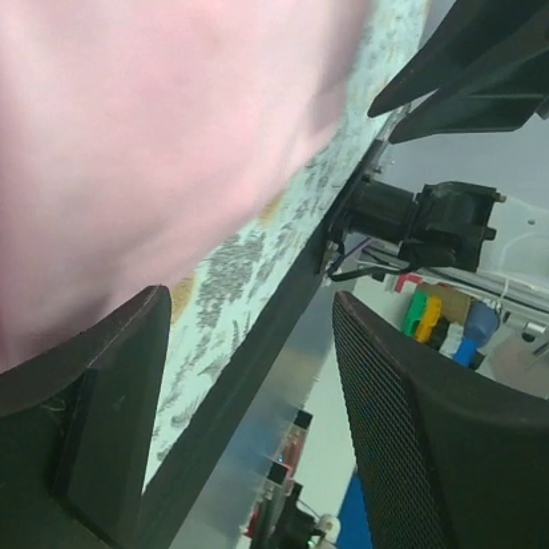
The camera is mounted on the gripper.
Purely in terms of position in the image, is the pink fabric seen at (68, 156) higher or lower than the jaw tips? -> higher
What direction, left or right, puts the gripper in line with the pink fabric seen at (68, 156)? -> left
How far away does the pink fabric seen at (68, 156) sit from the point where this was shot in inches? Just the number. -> 4.7
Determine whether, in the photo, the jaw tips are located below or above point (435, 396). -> above
